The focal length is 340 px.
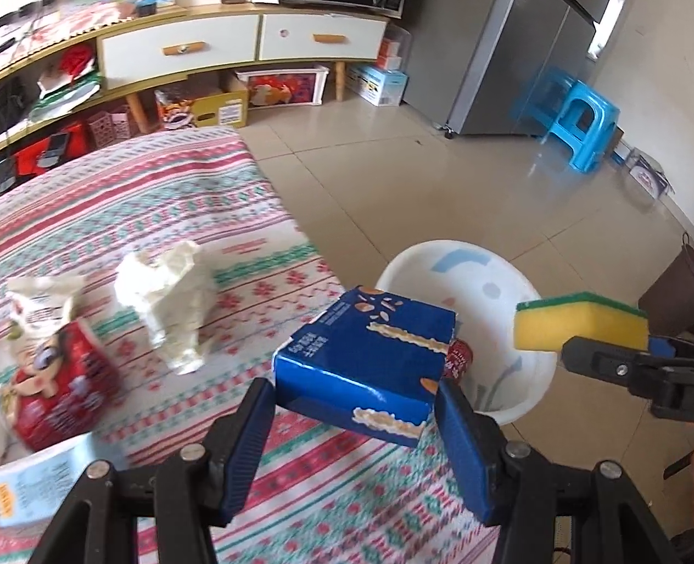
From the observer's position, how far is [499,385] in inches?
13.56

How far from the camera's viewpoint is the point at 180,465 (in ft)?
0.208

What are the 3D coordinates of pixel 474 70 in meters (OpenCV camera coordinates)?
(0.444, -0.762, 0.970)

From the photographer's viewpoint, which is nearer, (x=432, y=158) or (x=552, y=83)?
(x=432, y=158)

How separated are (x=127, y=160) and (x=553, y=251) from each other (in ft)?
3.520

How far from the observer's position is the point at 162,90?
0.810 meters

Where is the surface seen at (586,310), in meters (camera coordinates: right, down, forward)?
(0.122, 0.013, 0.141)

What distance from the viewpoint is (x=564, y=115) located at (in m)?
1.468

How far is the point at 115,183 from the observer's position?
0.286 meters

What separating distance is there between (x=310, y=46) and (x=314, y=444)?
117.1 centimetres

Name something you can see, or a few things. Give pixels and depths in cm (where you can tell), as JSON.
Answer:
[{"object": "red snack bag", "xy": [66, 389]}, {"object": "white plastic bucket", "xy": [533, 373], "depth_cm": 29.0}, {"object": "striped tablecloth", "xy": [176, 219], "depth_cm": 27.0}, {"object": "blue carton", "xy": [368, 362], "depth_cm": 11.4}, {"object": "low cabinet", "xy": [203, 49], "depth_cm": 75.3}, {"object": "blue stool", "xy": [585, 126]}]

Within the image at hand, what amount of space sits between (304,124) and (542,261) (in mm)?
871

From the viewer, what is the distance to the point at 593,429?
56.2cm

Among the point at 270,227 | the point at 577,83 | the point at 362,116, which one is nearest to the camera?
the point at 270,227

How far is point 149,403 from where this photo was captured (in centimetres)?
17.6

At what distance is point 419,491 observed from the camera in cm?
17.9

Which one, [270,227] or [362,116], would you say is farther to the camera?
[362,116]

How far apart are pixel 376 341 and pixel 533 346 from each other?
0.100 metres
